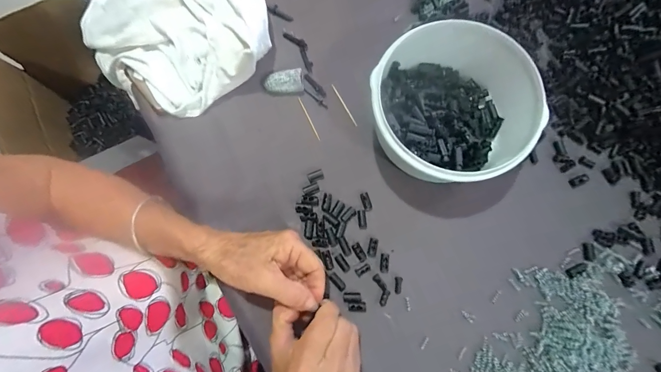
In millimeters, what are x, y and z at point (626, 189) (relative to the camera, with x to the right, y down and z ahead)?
(333, 4, 356)

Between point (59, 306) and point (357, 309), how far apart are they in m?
0.24

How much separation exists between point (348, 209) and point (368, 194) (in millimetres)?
28

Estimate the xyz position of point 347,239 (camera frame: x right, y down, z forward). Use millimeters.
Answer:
(18, 58, 349)

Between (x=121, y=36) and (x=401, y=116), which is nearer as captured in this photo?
(x=401, y=116)

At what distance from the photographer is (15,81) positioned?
0.72 metres

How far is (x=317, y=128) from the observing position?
0.38 metres

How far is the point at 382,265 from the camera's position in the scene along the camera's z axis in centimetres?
34.3

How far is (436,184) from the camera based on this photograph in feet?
1.16

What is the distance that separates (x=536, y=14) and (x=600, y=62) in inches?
3.64

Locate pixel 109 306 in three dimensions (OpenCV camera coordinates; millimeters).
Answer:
(-158, 87, 226)

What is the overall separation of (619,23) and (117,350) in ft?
1.91

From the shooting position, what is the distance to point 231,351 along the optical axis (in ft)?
1.15

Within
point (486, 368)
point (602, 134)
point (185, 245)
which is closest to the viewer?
point (185, 245)

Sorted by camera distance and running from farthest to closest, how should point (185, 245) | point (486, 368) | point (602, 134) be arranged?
point (602, 134) > point (486, 368) > point (185, 245)

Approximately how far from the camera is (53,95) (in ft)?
2.56

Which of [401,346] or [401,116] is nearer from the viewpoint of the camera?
[401,116]

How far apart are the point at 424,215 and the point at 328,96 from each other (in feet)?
0.59

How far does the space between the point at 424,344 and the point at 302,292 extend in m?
0.15

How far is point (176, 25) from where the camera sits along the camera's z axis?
0.37 m

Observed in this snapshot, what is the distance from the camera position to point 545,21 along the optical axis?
1.271 feet

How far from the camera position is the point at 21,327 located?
176 millimetres

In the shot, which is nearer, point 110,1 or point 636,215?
point 636,215
